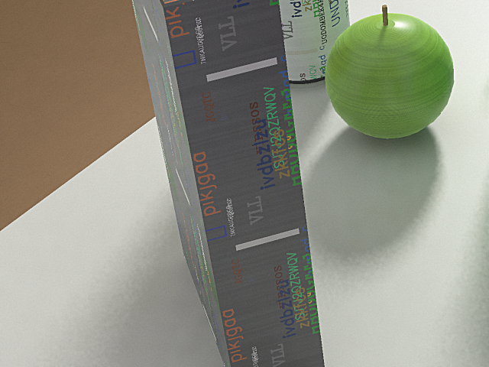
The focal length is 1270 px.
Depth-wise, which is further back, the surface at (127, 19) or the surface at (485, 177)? the surface at (127, 19)
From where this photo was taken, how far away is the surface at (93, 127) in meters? 2.034 m
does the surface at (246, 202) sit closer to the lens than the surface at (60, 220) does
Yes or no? yes
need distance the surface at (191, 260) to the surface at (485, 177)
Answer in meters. 0.152 m
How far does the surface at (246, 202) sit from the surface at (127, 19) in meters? 1.886 m
